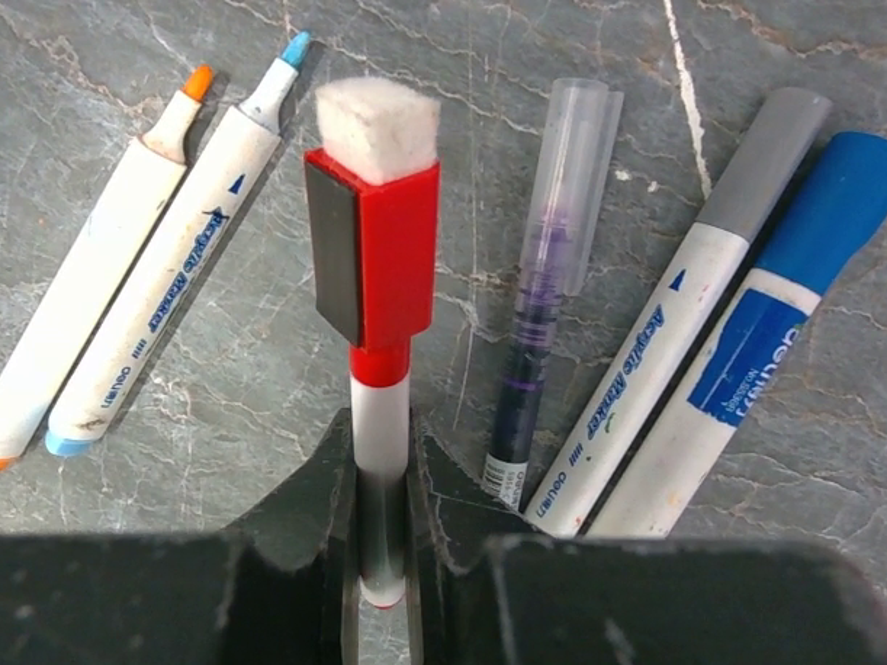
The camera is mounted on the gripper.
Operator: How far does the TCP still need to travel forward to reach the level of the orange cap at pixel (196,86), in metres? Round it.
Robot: 0.04 m
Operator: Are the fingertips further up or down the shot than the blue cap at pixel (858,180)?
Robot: down
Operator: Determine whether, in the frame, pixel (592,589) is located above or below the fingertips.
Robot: below
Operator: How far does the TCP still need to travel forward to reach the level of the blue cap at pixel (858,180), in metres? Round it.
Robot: 0.02 m
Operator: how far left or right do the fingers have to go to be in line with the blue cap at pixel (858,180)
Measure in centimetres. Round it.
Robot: 9 cm to the right
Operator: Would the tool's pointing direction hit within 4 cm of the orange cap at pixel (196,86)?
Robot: no
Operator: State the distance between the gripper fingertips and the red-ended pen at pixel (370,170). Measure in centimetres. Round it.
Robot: 9 cm
